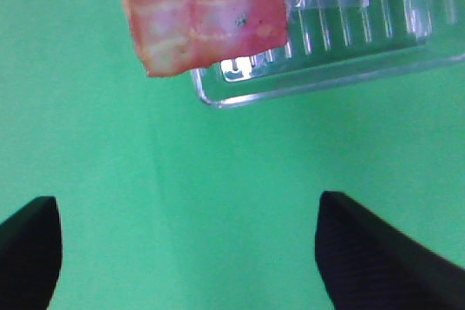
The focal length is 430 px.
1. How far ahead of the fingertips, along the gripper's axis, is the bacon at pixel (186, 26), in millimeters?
103
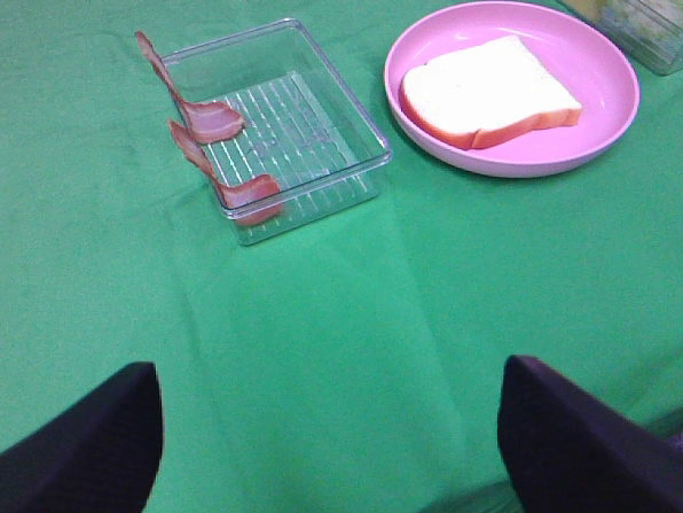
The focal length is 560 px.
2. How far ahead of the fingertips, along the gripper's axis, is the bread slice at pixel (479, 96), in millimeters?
384
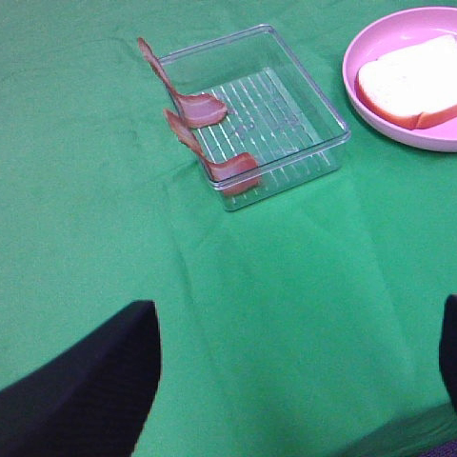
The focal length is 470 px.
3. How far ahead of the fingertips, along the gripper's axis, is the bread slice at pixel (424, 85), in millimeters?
384
